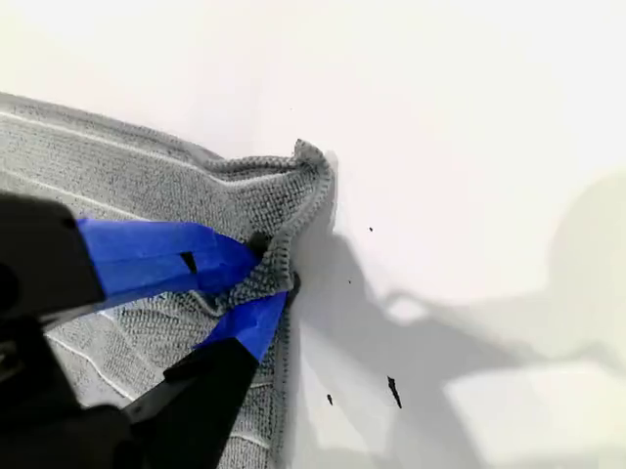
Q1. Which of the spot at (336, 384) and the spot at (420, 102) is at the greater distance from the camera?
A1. the spot at (336, 384)

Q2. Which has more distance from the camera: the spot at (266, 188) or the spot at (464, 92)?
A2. the spot at (266, 188)

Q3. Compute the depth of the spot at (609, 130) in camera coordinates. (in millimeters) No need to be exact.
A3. 95mm

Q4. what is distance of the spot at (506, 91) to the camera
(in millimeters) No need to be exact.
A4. 104mm

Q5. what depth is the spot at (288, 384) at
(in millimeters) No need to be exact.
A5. 150mm

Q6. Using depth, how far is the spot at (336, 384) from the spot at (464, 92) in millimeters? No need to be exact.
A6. 94mm

